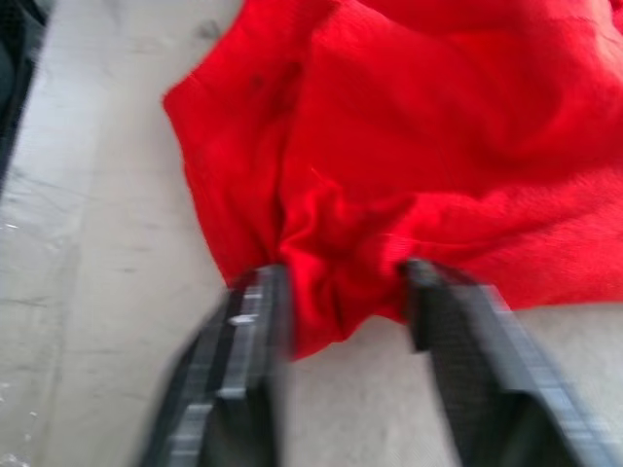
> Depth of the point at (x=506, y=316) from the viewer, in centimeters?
About 6.8 cm from the camera.
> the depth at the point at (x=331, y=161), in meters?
Roughly 0.109 m from the viewpoint.
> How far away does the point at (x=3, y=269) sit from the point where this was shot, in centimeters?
Depth: 10.1 cm.
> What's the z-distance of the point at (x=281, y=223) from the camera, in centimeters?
It's 10.3 cm away.
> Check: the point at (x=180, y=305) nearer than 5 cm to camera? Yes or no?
No.
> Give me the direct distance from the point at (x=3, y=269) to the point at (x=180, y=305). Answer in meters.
About 0.049 m apart.
